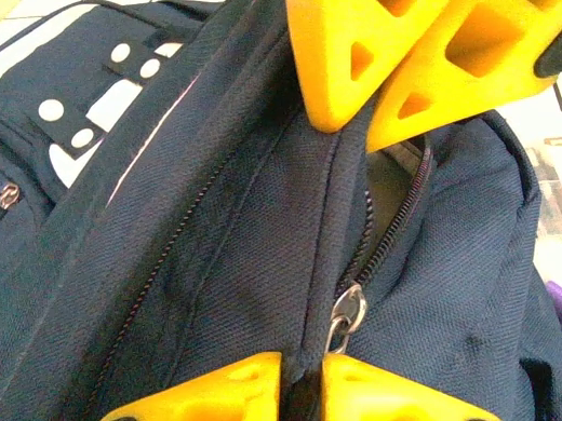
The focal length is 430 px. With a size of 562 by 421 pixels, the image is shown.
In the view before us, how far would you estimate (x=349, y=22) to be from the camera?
7.0 cm

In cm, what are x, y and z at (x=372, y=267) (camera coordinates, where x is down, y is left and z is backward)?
(1.4, -2.2, -10.4)

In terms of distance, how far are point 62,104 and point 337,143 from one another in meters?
0.253

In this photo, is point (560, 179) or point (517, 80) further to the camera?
point (560, 179)

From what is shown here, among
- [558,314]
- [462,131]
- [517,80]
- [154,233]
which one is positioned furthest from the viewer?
[558,314]

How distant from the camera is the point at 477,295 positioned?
0.110 metres

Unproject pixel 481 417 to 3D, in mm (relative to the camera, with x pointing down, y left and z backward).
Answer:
(32, -31, -64)

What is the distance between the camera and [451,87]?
7.7 cm

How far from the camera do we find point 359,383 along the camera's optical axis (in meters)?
0.075

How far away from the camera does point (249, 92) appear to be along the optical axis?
9.7cm

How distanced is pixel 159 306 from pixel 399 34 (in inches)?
3.16

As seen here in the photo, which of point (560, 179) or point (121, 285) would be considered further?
point (560, 179)

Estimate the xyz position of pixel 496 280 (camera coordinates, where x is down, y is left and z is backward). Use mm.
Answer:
(20, -60, -117)

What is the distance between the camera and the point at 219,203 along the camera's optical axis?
10.5 centimetres

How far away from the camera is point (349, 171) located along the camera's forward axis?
8.4 cm

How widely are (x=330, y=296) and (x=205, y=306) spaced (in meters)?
0.032

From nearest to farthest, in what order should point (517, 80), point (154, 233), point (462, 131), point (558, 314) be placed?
point (517, 80) → point (154, 233) → point (462, 131) → point (558, 314)

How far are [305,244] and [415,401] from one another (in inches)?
1.38

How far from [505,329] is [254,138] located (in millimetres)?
83

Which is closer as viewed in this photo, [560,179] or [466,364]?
[466,364]

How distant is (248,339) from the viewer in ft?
0.297

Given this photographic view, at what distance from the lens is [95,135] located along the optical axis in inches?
10.09

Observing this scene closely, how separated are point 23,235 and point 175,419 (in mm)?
213
